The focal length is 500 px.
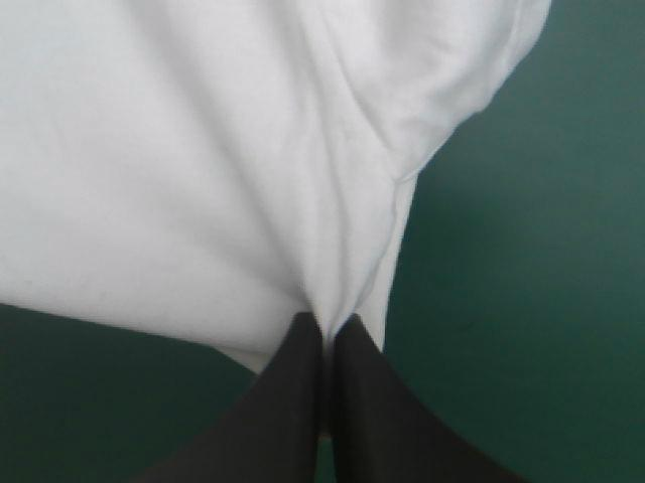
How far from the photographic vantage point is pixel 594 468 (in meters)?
0.186

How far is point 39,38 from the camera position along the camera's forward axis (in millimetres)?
165

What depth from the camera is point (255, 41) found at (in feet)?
0.522

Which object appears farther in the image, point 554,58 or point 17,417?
point 17,417

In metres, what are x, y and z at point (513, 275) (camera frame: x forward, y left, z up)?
(0.175, -0.067, -0.020)

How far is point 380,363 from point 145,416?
0.147 metres

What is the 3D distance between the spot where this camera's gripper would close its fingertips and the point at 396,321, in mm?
66

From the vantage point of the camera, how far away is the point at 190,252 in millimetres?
165

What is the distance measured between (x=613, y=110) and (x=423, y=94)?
63 millimetres

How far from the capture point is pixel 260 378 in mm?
88

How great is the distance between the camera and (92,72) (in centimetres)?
16.5

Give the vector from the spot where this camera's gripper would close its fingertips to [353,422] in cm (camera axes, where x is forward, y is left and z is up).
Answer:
(-4.4, -0.4, 0.0)

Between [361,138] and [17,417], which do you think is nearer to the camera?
[361,138]

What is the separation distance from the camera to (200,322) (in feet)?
0.539

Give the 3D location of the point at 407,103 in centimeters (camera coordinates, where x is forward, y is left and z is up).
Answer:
(15.2, -2.6, 3.5)

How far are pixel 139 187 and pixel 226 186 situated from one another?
3.0 centimetres

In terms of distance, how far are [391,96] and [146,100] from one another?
7.9cm

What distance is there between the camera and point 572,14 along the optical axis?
0.516 ft

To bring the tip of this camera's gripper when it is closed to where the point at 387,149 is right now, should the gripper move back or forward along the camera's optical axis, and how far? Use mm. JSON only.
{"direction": "forward", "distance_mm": 30}

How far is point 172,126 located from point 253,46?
37mm

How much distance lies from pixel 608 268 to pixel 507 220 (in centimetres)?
3.7

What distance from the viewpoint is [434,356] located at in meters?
0.184

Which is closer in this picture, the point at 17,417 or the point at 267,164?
the point at 267,164

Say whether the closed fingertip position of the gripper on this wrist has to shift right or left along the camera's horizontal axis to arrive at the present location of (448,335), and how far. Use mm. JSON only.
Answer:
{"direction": "right", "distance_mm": 45}

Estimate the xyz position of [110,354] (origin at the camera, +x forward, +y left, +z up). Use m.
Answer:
(0.199, 0.083, -0.054)
